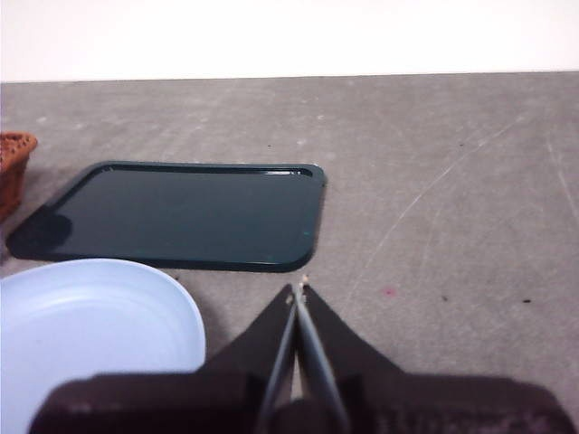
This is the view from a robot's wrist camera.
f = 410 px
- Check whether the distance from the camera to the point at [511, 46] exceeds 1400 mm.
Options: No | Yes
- No
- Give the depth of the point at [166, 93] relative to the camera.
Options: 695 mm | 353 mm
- 695 mm
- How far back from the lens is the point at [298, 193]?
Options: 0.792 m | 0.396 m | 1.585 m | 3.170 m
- 0.396 m
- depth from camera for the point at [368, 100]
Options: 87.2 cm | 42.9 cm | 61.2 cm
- 61.2 cm
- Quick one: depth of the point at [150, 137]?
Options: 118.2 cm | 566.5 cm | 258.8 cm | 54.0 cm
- 54.0 cm
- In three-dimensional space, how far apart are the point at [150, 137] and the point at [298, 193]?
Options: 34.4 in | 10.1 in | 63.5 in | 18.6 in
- 10.1 in
